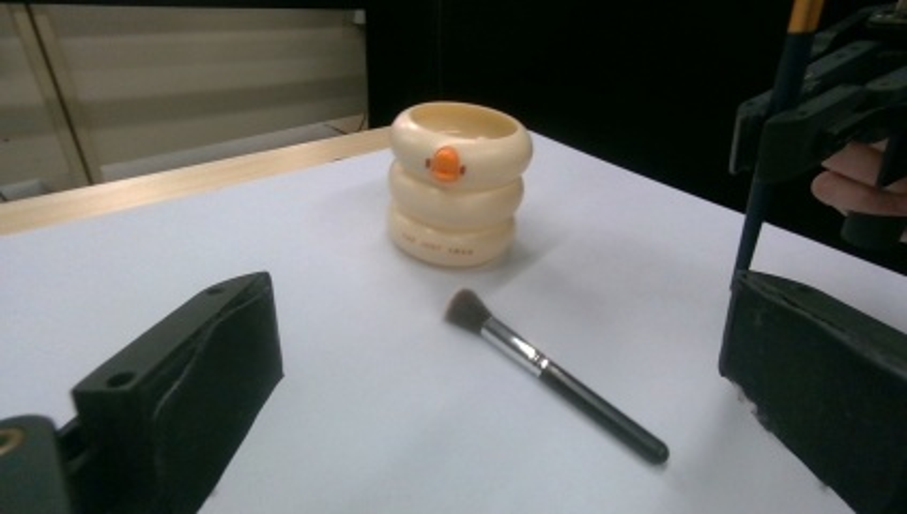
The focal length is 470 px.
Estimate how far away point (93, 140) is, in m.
1.251
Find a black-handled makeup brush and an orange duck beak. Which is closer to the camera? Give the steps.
Black-handled makeup brush: pixel (557, 375), depth ≈ 25.8 cm
Orange duck beak: pixel (446, 161), depth ≈ 29.2 cm
Depths: 25.8 < 29.2
Closer: black-handled makeup brush
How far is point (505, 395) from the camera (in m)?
0.254
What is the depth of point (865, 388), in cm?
6.1
